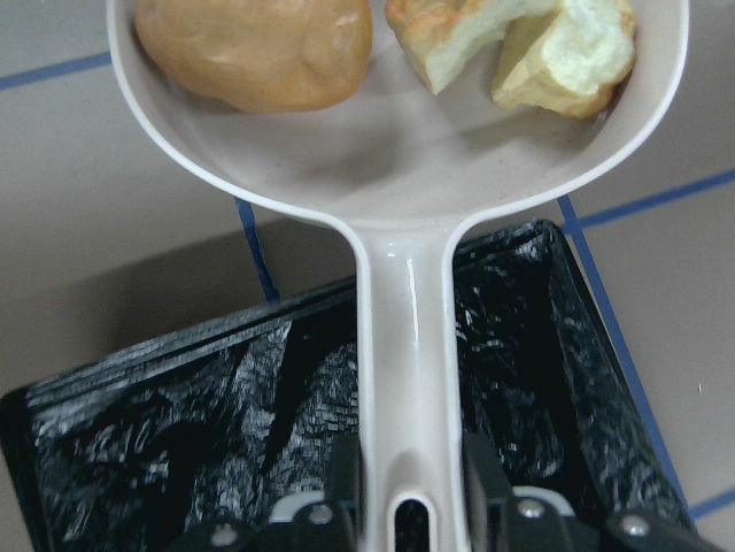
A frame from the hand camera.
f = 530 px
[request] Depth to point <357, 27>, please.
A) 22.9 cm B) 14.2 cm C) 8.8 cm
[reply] A
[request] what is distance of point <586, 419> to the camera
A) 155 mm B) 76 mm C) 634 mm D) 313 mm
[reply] D
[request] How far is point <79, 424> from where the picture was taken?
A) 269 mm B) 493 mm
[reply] A
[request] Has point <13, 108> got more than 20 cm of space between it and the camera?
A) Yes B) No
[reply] A
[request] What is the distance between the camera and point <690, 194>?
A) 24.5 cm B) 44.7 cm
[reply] B
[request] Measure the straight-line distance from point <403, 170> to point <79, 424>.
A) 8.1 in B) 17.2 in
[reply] A
